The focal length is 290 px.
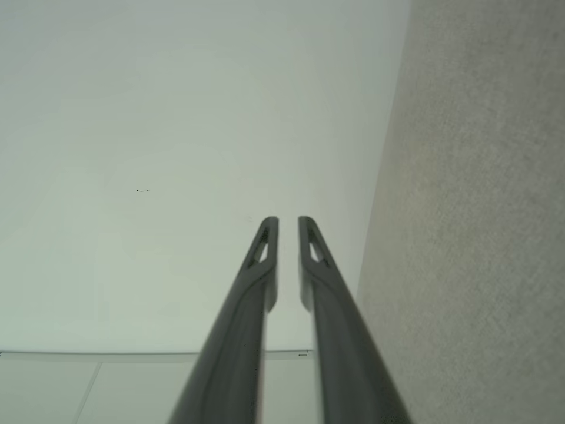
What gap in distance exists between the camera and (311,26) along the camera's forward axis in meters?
0.50

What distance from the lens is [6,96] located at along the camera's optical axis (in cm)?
52.3

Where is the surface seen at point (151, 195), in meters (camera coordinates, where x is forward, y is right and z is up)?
(0.616, -0.281, 0.035)

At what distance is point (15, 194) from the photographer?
60.3cm

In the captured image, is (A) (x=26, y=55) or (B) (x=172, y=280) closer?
(A) (x=26, y=55)

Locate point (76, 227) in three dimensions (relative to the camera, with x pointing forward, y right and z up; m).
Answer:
(0.641, -0.464, -0.035)

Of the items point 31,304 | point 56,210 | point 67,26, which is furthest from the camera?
point 31,304

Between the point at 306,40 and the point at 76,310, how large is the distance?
85.1cm

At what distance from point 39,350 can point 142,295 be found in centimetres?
39.5

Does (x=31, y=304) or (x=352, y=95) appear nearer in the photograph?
(x=352, y=95)

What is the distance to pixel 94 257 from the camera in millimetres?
678

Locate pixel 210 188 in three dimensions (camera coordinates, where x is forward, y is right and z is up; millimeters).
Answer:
(614, -153, 50)

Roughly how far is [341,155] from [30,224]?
0.70 metres

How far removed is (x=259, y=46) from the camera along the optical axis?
515 mm

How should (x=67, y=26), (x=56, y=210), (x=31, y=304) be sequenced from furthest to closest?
(x=31, y=304) → (x=56, y=210) → (x=67, y=26)

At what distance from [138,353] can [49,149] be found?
23.63 inches

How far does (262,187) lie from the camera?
61.4cm

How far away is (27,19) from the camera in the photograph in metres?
0.47

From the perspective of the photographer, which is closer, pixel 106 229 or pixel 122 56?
pixel 122 56

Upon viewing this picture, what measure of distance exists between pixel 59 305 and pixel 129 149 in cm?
49.1

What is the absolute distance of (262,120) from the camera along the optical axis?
56.1 cm

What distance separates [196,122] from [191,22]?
17.2cm

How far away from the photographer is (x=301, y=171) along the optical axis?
1.975 feet
